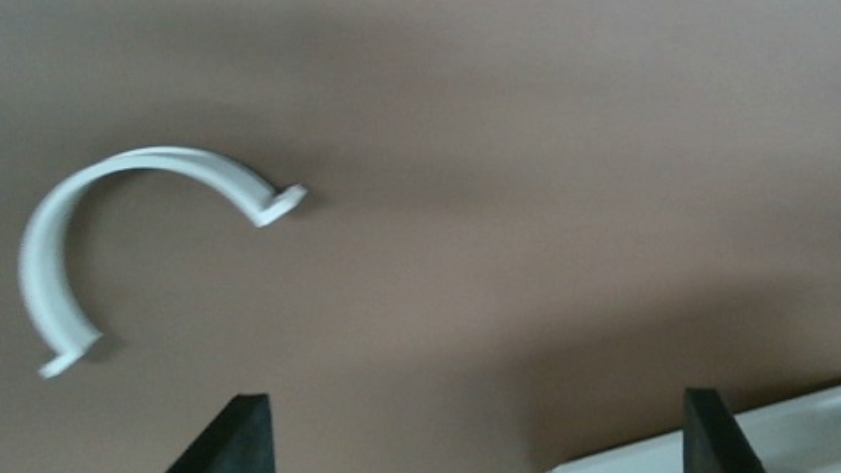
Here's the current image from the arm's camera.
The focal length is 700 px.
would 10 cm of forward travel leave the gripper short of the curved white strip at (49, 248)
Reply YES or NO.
YES
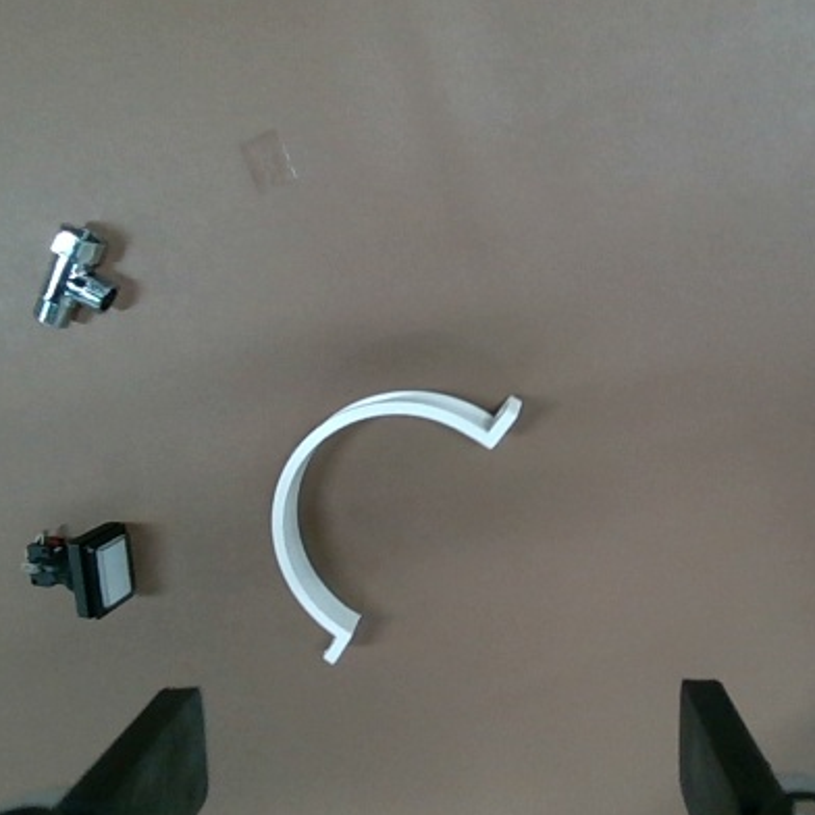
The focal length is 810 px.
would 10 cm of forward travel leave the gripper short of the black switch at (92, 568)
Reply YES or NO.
YES
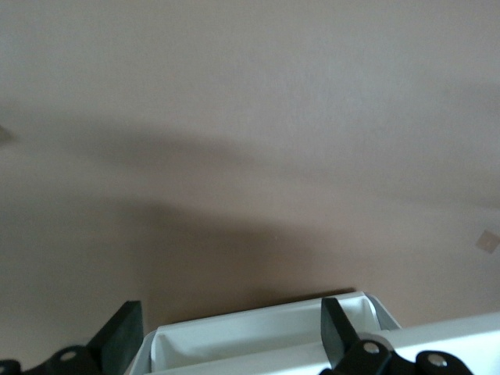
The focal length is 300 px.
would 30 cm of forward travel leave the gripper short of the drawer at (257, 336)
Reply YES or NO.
NO
